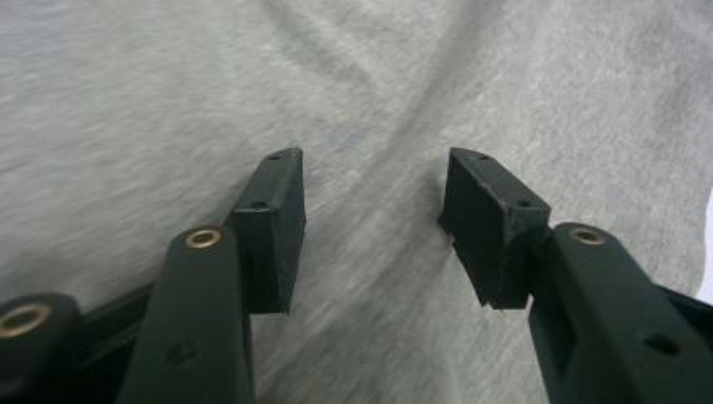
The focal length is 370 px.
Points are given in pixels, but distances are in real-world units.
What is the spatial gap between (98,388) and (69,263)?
5.4 cm

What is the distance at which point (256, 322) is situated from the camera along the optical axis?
10.5 centimetres

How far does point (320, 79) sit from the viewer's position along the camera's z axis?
0.14m

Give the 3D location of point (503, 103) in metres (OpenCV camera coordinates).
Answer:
(0.064, -0.043, 0.158)

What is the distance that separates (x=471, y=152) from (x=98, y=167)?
0.11 metres

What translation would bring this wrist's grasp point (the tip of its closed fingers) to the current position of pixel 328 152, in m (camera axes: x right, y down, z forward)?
(-0.015, -0.013, 0.022)

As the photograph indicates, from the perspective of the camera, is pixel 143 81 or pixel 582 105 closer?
pixel 143 81

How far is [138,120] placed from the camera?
11.9cm

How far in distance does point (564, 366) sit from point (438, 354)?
50mm

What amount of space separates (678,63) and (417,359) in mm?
219

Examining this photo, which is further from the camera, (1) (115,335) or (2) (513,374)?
(2) (513,374)

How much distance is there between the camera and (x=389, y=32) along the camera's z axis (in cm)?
15.8

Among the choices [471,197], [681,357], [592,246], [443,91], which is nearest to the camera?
[681,357]

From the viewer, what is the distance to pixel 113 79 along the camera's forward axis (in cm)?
12.2

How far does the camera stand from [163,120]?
0.12 meters

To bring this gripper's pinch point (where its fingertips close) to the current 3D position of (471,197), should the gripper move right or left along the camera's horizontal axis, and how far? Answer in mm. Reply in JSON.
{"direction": "right", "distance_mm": 25}

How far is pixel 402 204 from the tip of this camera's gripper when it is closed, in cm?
2.5

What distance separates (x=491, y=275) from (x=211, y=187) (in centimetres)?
8.6

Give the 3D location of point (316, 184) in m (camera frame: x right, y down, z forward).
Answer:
(-0.014, -0.006, 0.125)

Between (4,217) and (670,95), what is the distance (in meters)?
0.28

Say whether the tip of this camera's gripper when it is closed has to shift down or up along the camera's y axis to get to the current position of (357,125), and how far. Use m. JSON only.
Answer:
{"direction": "up", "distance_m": 0.024}

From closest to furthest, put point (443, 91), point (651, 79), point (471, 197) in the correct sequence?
point (471, 197), point (443, 91), point (651, 79)

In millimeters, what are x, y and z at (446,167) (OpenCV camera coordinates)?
(34, -13, 139)

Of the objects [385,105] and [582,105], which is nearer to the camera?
[385,105]

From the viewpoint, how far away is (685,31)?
8.32 inches

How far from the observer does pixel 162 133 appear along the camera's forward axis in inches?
4.67

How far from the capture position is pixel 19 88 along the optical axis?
114mm
